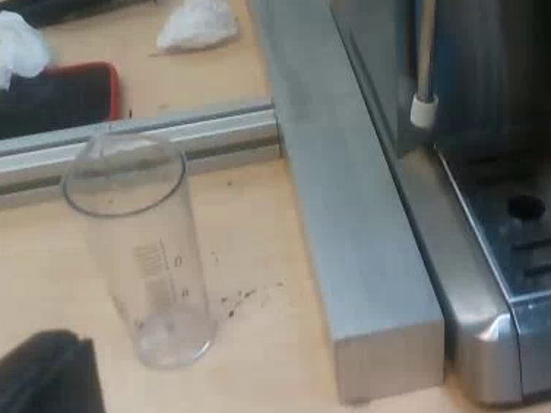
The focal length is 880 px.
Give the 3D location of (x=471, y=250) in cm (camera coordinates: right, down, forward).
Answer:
(9.3, 2.1, 41.4)

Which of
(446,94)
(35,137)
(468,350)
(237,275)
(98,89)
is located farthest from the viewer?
(98,89)

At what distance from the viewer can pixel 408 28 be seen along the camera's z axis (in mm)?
415

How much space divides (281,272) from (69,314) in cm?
11.3

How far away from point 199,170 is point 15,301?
0.425ft

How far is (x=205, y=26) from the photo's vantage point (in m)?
0.638

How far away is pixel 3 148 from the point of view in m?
0.547

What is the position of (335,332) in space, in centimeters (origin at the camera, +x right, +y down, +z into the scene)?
(2.7, 5.6, 39.4)

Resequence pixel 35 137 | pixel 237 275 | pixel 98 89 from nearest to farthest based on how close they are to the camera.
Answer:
pixel 237 275 < pixel 35 137 < pixel 98 89

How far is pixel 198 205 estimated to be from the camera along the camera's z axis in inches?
21.01

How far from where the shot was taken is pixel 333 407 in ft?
1.391

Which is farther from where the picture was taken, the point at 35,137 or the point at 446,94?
the point at 35,137

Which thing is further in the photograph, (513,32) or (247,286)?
(247,286)

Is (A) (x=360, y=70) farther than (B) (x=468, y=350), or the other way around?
(A) (x=360, y=70)

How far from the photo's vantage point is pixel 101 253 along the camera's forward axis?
1.287 ft

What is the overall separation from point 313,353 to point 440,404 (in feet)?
0.227

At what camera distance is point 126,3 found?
0.705m

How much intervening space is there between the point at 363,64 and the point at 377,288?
0.167 meters

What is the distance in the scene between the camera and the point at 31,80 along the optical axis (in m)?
0.618

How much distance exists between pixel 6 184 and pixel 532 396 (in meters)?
0.323

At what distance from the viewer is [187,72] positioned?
631mm

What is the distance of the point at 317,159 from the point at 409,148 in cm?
5.0

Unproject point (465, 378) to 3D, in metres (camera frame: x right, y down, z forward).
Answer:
(0.087, 0.079, 0.404)
